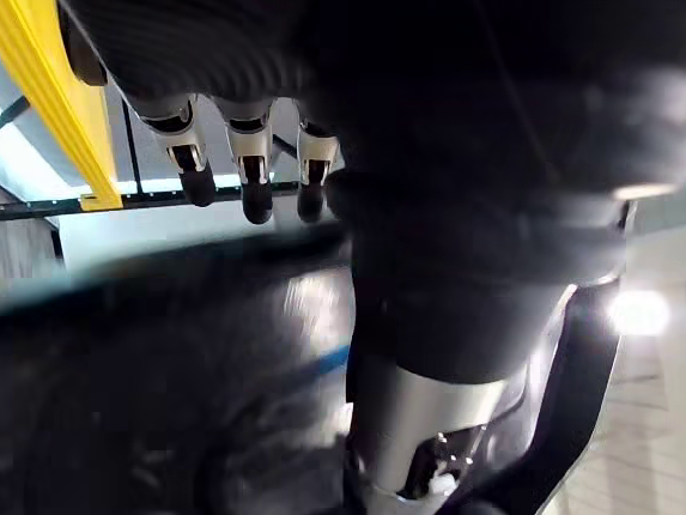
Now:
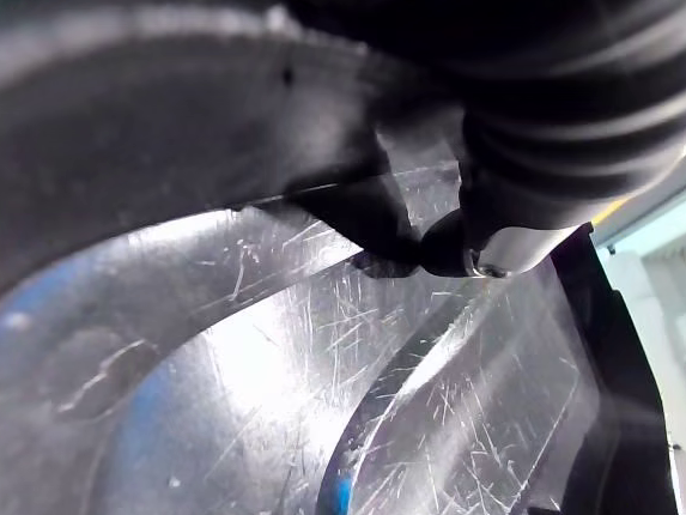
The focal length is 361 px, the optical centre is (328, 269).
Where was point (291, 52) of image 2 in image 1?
moved
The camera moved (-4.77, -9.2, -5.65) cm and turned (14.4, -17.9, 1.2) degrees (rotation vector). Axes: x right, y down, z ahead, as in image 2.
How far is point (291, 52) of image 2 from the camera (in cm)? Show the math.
Same point in image 1: it moved, so can't triangulate
Depth by eye ≈ 7.9 cm
